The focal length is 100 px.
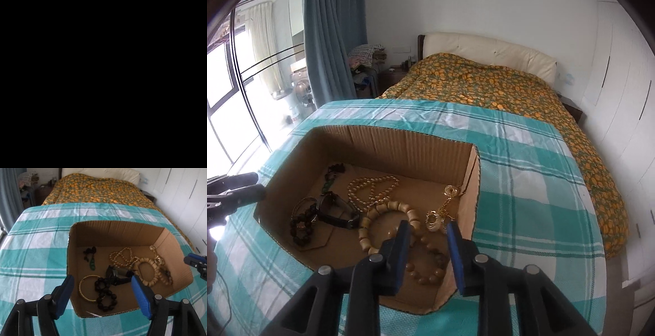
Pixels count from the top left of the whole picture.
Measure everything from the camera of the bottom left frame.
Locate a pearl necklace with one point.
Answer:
[121, 257]

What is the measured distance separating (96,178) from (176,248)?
77.70 inches

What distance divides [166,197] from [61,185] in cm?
230.1

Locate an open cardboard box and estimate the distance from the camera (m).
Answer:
(119, 224), 0.256 m

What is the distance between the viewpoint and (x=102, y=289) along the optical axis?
0.724 feet

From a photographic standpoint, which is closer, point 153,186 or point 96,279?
point 96,279

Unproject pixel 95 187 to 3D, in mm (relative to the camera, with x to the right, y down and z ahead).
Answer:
(-138, -1107, 1504)

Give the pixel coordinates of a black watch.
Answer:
(118, 274)

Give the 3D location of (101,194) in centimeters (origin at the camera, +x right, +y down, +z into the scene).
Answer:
(-2.2, -87.9, 139.0)

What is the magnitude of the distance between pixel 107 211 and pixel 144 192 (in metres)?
2.372

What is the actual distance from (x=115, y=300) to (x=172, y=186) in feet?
8.602

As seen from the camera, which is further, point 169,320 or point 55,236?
point 55,236

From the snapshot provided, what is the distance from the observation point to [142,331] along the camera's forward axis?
172 mm

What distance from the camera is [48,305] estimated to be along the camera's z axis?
0.206 ft

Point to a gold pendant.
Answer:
(158,259)

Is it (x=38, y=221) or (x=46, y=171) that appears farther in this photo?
(x=46, y=171)

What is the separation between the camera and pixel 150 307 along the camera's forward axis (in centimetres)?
6.5

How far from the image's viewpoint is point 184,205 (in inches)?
56.85

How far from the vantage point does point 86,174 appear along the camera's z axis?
61.04 inches

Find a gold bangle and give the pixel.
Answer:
[83, 289]

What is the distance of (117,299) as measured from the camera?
21.4 cm

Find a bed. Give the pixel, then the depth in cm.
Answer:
(96,188), 149.7 cm

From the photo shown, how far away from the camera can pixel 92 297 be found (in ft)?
0.686
